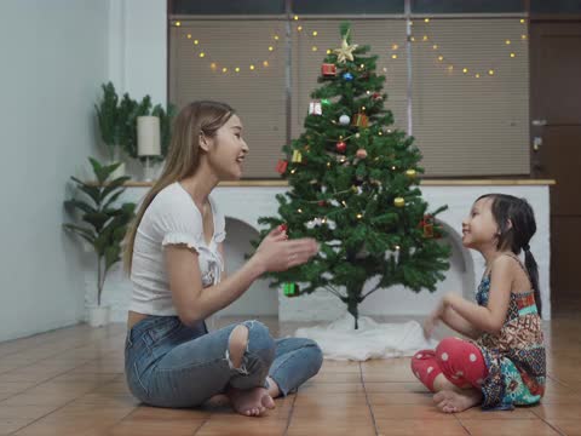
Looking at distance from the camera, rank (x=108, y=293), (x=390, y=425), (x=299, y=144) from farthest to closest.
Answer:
(x=108, y=293) > (x=299, y=144) > (x=390, y=425)

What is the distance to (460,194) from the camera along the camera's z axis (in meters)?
6.16

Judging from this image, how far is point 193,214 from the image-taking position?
2.37 metres

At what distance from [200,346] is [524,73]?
5.38 meters

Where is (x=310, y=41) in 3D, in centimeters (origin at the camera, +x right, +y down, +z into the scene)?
(18, -158, 703)

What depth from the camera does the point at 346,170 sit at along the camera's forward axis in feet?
14.3

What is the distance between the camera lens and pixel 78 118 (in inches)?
236

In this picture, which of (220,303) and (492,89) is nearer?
(220,303)

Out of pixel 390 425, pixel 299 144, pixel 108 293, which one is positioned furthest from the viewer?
pixel 108 293

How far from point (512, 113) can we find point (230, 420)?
5234 mm

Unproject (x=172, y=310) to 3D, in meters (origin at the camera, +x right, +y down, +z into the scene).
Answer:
(-0.37, 0.29, 2.49)

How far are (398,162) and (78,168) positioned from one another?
270 centimetres

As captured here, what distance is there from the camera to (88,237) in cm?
576

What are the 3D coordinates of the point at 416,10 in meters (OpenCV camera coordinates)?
(1.14, -1.87, 7.04)

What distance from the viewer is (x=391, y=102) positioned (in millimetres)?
6985

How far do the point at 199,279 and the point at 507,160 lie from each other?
5108mm

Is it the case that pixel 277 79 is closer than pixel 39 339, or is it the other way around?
pixel 39 339

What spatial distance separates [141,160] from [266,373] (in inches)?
174

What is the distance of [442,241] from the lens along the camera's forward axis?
6.72 m

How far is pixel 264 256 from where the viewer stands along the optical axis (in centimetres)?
216

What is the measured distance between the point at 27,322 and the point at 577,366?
3.33 meters

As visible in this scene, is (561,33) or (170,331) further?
(561,33)

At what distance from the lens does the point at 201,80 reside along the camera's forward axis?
7036 mm
